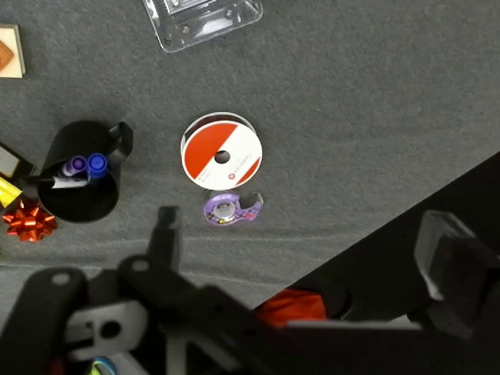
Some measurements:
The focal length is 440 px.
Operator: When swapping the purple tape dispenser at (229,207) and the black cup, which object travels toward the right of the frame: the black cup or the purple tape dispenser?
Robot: the black cup
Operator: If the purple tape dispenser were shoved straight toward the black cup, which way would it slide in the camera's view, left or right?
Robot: left
